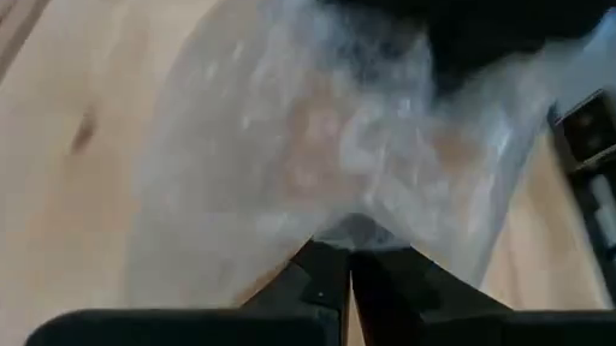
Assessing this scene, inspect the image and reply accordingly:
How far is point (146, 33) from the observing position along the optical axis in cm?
26.2

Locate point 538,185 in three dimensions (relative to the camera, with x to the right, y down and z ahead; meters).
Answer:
(0.165, 0.009, 0.273)

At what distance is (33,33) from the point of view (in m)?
0.24

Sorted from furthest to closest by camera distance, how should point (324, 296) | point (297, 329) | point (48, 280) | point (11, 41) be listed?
point (11, 41)
point (48, 280)
point (324, 296)
point (297, 329)

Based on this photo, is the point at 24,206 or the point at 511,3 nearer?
the point at 511,3

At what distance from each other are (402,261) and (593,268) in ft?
0.80

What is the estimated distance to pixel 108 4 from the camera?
268 mm

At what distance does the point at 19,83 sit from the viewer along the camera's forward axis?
0.22m

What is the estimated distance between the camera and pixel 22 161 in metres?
0.20

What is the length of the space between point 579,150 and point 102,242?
303 mm

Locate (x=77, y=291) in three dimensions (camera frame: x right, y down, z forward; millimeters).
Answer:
(-103, 53, 177)

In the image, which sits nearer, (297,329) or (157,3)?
(297,329)

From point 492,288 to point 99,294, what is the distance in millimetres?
207

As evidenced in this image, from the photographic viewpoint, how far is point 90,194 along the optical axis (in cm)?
19.9

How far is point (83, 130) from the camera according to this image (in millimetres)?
216

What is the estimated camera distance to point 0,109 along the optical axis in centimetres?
21.1

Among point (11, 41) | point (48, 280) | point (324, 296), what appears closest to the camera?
point (324, 296)

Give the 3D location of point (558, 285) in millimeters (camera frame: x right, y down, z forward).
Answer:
(154, 69, 236)

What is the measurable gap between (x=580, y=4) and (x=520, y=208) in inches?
8.54

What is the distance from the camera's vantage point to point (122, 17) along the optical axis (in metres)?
0.26

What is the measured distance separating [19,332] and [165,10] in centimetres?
21.5

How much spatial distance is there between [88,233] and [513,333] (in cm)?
19.9

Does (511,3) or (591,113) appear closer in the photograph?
(511,3)
